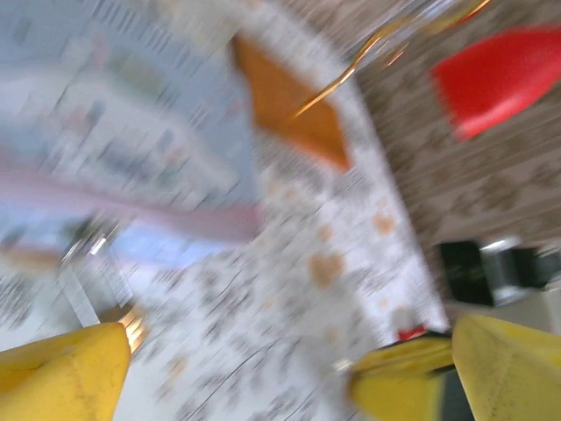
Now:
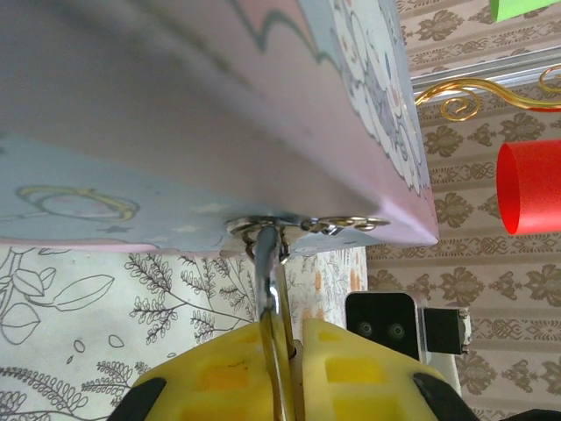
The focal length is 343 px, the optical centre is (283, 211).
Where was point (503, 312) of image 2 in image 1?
[548, 203]
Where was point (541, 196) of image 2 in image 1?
[465, 100]
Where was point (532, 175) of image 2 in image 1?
[451, 87]
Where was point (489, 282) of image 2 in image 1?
[525, 180]
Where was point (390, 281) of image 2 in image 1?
[431, 212]
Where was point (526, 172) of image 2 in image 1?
[445, 86]
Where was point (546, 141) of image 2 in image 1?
[461, 51]
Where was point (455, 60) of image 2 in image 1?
out of view
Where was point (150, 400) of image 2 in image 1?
on the gripper
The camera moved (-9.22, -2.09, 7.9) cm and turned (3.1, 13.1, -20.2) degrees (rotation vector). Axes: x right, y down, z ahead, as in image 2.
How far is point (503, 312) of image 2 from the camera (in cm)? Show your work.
In image 1: (548, 203)
Lens distortion: small
With the camera's turn undone = (548, 203) rotated by (-3.1, -13.1, 20.2) degrees = (428, 289)
Parallax in x = 428 - 503 = -75 px
Pixels from centre = 428 - 283 = 145 px
Depth = (focal length * move right - pixels from centre * move ahead) / parallax = (343 * (-9.22) - 145 * 7.9) / (-75) = (-3162.46 - 1145.5) / (-75) = -4307.96 / (-75) = 57.4 cm
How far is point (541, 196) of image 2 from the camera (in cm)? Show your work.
In image 1: (465, 100)
Lens distortion: small
With the camera's turn undone = (465, 100) rotated by (-3.1, -13.1, 20.2) degrees = (394, 178)
Parallax in x = 394 - 541 = -147 px
Pixels from centre = 394 - 283 = 111 px
Depth = (focal length * move right - pixels from centre * move ahead) / parallax = (343 * (-9.22) - 111 * 7.9) / (-147) = (-3162.46 - 876.9) / (-147) = -4039.36 / (-147) = 27.5 cm
